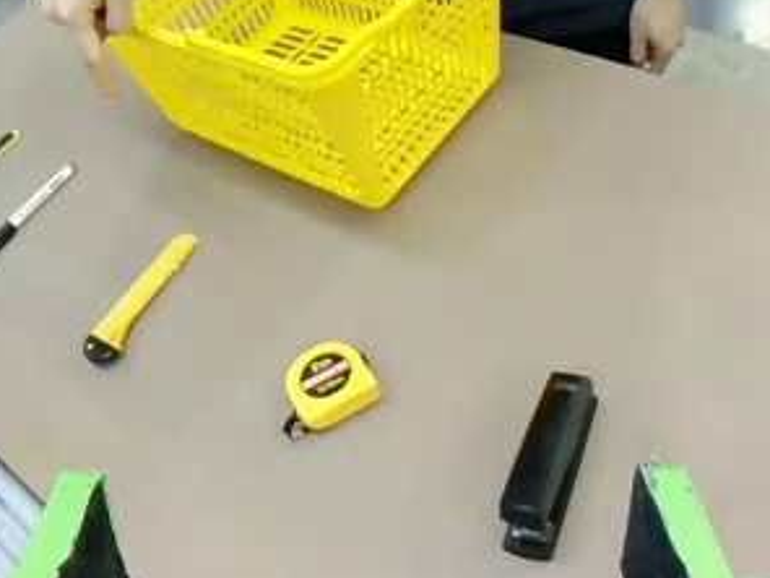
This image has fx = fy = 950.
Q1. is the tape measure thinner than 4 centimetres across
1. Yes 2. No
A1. 2

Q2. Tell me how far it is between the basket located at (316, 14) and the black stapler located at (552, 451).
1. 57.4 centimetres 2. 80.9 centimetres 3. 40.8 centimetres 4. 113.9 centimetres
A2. 1

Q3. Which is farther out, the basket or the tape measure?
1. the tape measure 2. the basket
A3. 2

